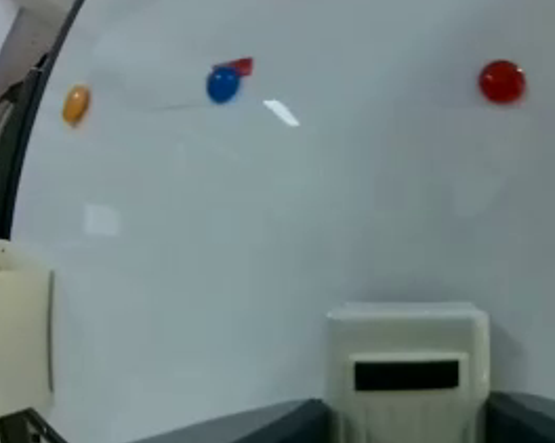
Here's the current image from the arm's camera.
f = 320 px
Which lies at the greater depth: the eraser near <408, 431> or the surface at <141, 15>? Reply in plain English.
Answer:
The surface at <141, 15>, by depth.
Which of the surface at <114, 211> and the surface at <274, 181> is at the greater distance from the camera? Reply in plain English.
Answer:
the surface at <114, 211>
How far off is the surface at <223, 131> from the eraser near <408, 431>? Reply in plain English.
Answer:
approx 6.4 inches
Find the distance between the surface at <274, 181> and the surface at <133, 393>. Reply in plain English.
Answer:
About 6.4 inches apart.
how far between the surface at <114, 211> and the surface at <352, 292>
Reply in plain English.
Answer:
Somewhere around 6.5 inches.
